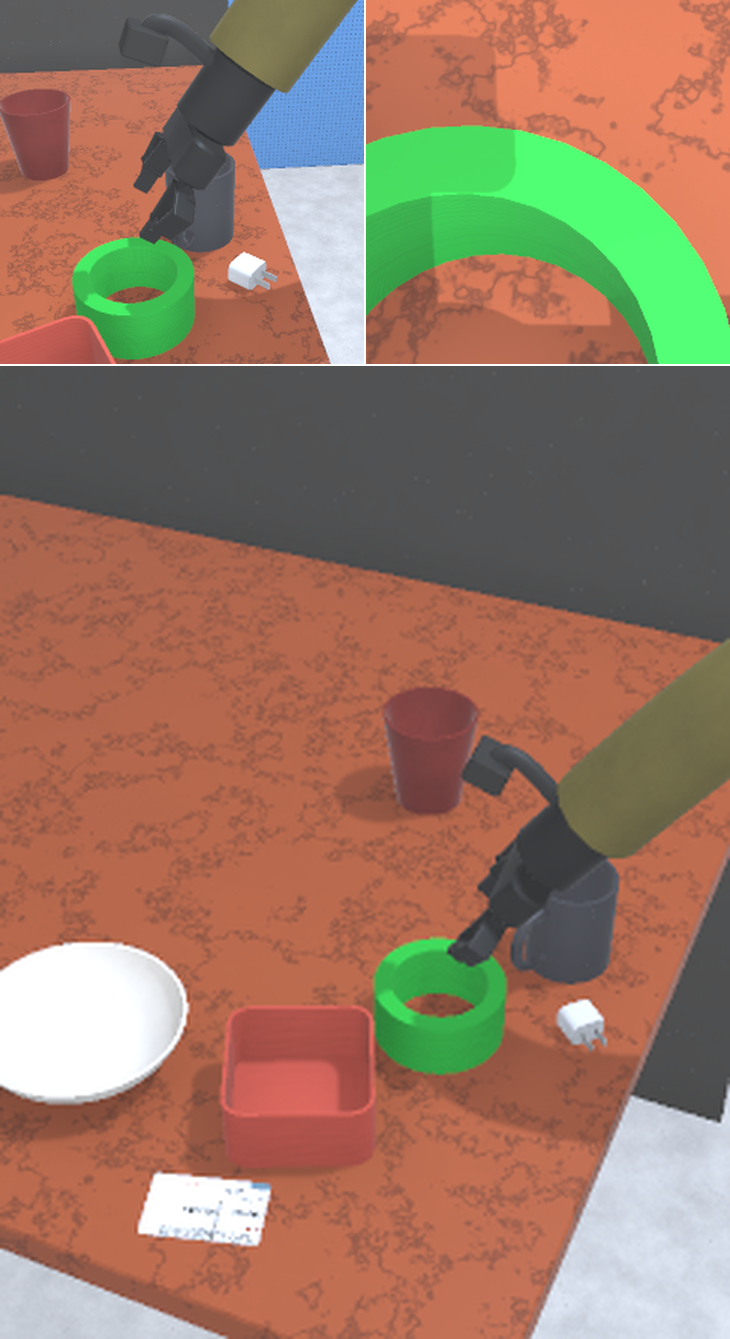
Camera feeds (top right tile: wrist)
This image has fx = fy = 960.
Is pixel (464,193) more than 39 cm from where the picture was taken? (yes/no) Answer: no
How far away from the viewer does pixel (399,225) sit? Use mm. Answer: I'd estimate 198 mm.
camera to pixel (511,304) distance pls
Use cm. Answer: 22.8 cm, roughly.
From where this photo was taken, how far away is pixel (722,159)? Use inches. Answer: Looks like 9.2 in.
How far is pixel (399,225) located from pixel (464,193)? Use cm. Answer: Around 1.9 cm.
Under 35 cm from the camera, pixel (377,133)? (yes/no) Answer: yes
